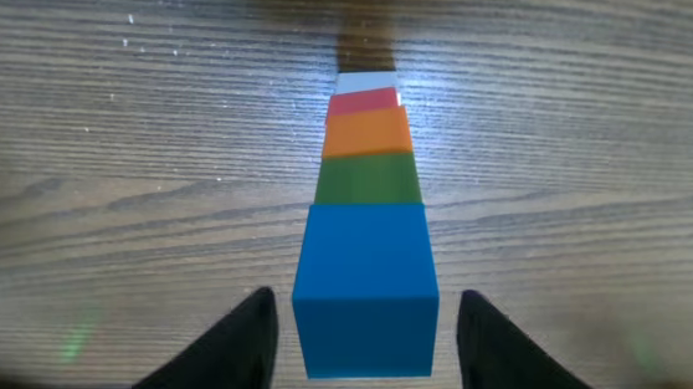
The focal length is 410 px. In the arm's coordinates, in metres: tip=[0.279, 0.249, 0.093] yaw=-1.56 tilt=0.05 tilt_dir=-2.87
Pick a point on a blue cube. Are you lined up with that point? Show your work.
Blue cube: at (365, 292)
Spot straight below the gripper: (369, 309)
Error right in the image ≈ -0.001 m
Error up in the image ≈ 0.020 m
Image right, in the arm's axes = (cos(yaw), sin(yaw)) = (cos(-1.56), sin(-1.56)) = (0.011, -1.000)
Image up, in the arm's axes = (-sin(yaw), cos(yaw)) = (1.000, 0.011)
Move = error right × image right + error up × image up = -0.001 × (0.011, -1.000) + 0.020 × (1.000, 0.011) = (0.020, 0.001) m
Goal = tip + move = (0.279, 0.249) + (0.020, 0.001) = (0.299, 0.250) m
Distance to move = √(0.020² + 0.001²) = 0.02002 m
Lined up (within 0.02 m)? 0.02002 ≥ 0.02, so no
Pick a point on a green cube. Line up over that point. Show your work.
Green cube: at (368, 179)
Spot straight below the gripper: (369, 309)
Error right in the image ≈ -0.001 m
Error up in the image ≈ 0.024 m
Image right, in the arm's axes = (cos(yaw), sin(yaw)) = (cos(-1.56), sin(-1.56)) = (0.011, -1.000)
Image up, in the arm's axes = (-sin(yaw), cos(yaw)) = (1.000, 0.011)
Move = error right × image right + error up × image up = -0.001 × (0.011, -1.000) + 0.024 × (1.000, 0.011) = (0.024, 0.001) m
Goal = tip + move = (0.279, 0.249) + (0.024, 0.001) = (0.303, 0.250) m
Distance to move = √(0.024² + 0.001²) = 0.024 m
Lined up before the move (within 0.02 m)? 0.024 ≥ 0.02, so no
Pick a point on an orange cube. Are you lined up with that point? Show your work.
Orange cube: at (365, 132)
Spot straight below the gripper: (369, 309)
Error right in the image ≈ -0.002 m
Error up in the image ≈ 0.026 m
Image right, in the arm's axes = (cos(yaw), sin(yaw)) = (cos(-1.56), sin(-1.56)) = (0.011, -1.000)
Image up, in the arm's axes = (-sin(yaw), cos(yaw)) = (1.000, 0.011)
Move = error right × image right + error up × image up = -0.002 × (0.011, -1.000) + 0.026 × (1.000, 0.011) = (0.026, 0.002) m
Goal = tip + move = (0.279, 0.249) + (0.026, 0.002) = (0.305, 0.251) m
Distance to move = √(0.026² + 0.002²) = 0.026 m
Lined up (within 0.02 m)? 0.026 ≥ 0.02, so no
